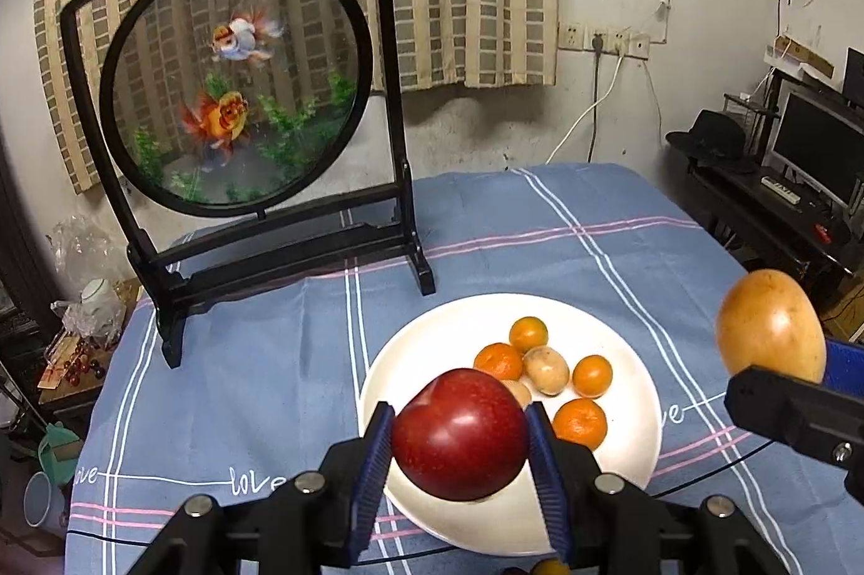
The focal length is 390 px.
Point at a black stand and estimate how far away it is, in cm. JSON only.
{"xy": [239, 91], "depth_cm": 29.1}
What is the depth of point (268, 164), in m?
0.36
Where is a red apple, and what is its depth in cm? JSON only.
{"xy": [458, 435], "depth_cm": 9.9}
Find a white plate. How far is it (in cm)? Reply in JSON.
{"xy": [637, 382], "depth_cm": 32.0}
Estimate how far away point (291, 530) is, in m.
0.06
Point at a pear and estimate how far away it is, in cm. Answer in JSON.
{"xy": [771, 325], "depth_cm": 7.7}
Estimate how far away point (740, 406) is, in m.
0.08
